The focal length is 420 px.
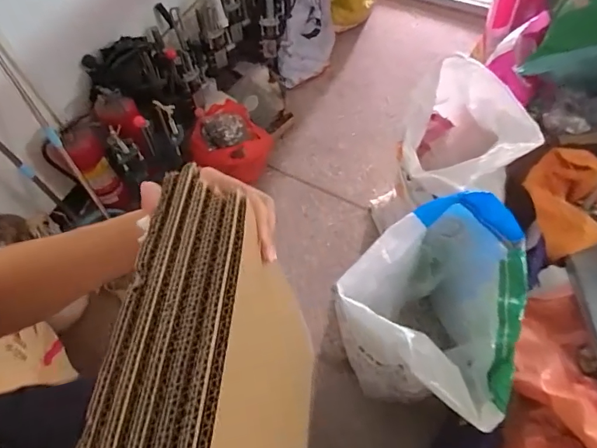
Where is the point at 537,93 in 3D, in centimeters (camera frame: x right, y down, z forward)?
(69.4, -38.6, 124.1)

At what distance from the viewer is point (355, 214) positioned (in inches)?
64.94

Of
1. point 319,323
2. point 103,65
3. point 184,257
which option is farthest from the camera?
point 319,323

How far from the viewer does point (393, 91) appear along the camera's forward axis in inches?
79.86

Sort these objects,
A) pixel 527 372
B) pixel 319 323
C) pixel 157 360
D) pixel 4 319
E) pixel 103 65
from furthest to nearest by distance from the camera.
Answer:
pixel 319 323
pixel 103 65
pixel 527 372
pixel 4 319
pixel 157 360

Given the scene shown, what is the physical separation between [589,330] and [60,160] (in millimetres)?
1471

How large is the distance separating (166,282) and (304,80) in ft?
6.15

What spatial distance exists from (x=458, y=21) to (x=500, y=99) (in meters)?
1.29

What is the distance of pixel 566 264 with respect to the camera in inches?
43.06

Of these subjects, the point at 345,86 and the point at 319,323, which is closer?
the point at 319,323

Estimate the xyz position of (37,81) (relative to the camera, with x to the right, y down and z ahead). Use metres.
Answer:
(-0.863, -0.471, 1.298)

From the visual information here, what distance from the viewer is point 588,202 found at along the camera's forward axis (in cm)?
124.9

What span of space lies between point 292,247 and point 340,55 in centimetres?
105.5

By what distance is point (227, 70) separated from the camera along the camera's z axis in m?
1.83

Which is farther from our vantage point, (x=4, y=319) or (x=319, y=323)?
(x=319, y=323)

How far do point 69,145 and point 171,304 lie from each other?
1.22 metres

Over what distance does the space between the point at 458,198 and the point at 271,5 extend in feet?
4.14

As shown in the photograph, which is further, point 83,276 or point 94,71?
point 94,71

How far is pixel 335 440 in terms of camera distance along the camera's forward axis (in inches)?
55.09

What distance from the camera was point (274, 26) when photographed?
5.337ft

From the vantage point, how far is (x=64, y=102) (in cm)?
136.6

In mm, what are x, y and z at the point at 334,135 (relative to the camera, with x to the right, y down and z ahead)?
(166, -418, 1950)

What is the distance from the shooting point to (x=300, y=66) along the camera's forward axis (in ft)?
6.40
